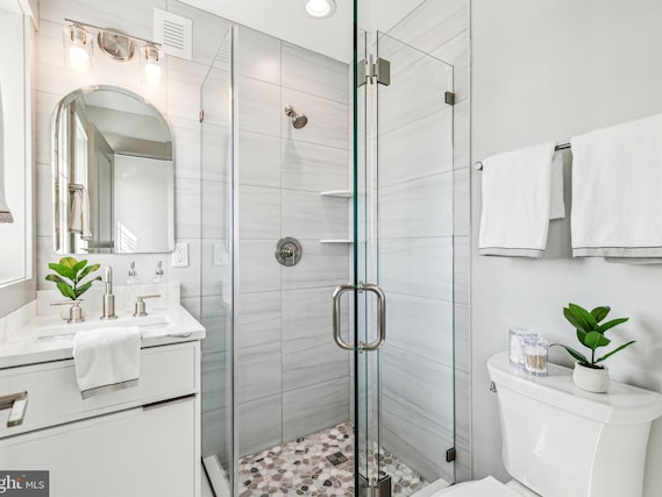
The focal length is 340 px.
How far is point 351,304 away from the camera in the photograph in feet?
3.34

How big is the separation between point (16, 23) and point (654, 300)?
2508 mm

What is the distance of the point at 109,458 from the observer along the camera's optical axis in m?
1.18

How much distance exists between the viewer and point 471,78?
4.74 ft

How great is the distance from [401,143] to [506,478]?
1372 millimetres

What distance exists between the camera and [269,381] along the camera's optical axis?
141 cm

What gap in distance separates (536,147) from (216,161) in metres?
1.30

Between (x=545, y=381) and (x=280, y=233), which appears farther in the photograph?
(x=280, y=233)

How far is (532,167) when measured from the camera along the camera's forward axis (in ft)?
3.77

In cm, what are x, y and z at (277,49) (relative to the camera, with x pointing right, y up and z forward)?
(-21, 80, 137)

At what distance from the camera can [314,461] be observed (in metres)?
1.61

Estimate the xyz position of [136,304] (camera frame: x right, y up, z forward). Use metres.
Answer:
(-0.89, -0.26, 1.59)

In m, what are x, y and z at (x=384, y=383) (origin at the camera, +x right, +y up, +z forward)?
(0.19, -0.47, 1.16)

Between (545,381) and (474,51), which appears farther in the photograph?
(474,51)

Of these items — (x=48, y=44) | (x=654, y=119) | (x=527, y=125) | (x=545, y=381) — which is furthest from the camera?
(x=48, y=44)

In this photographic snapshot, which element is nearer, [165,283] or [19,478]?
[19,478]

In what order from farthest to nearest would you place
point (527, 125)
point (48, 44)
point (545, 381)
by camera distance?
point (48, 44)
point (527, 125)
point (545, 381)

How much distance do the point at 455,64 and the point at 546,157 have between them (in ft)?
2.19

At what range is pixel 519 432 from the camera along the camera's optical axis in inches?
43.1

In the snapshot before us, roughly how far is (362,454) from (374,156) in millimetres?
892

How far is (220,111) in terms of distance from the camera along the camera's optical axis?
4.92ft

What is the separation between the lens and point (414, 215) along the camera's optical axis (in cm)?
133

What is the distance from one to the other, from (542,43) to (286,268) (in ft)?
4.17
